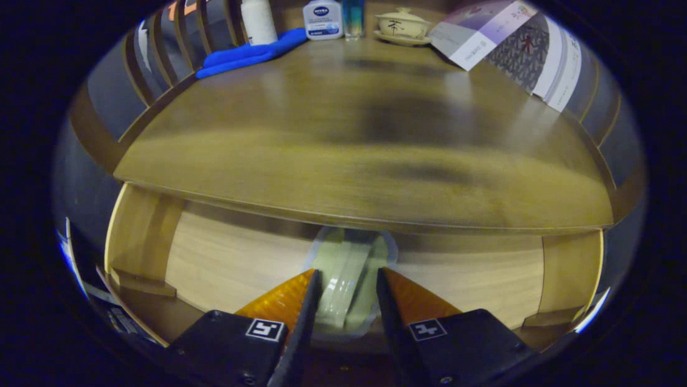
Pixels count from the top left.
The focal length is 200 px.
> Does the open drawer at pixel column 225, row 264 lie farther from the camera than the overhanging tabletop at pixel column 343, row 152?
yes
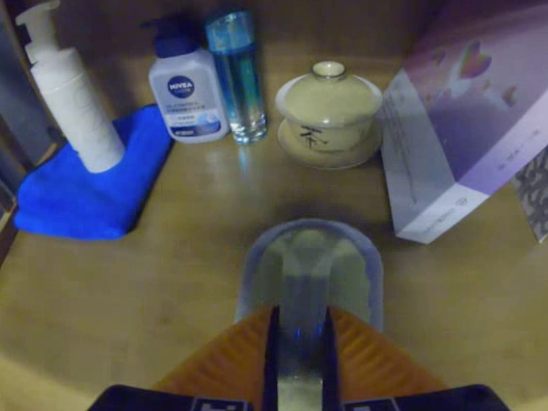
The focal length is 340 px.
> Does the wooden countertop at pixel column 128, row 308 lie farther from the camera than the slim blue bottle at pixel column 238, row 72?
no
